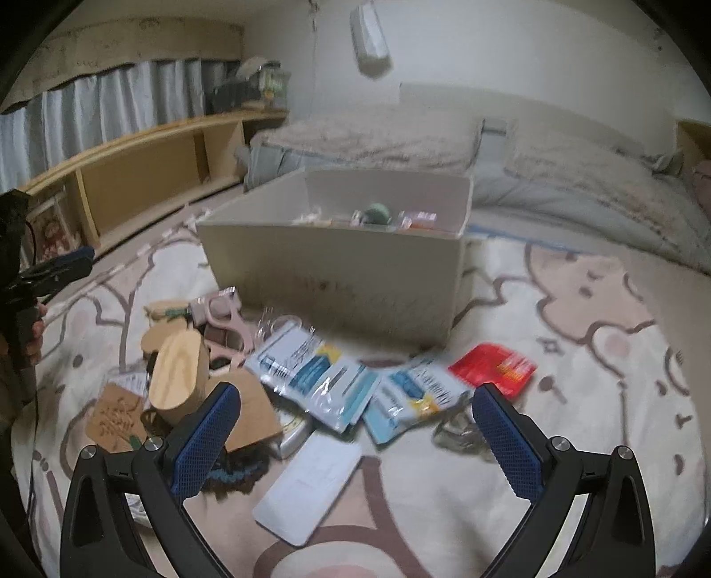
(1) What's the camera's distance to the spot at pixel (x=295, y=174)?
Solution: 17.6 in
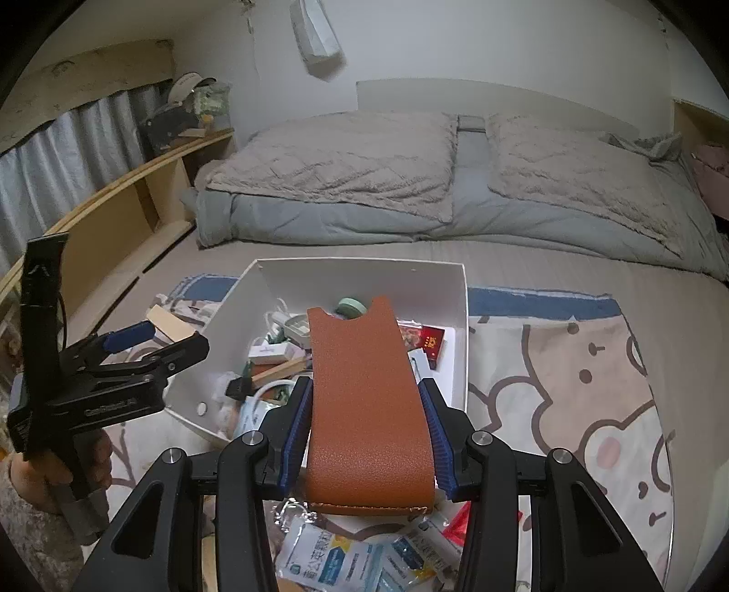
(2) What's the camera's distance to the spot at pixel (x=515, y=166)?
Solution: 22.6 in
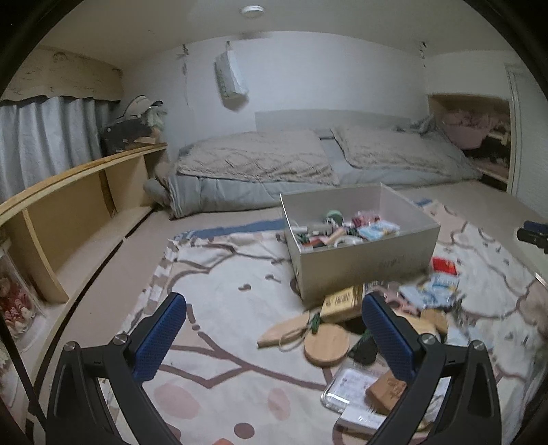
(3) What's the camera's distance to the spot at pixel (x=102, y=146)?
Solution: 30.0 in
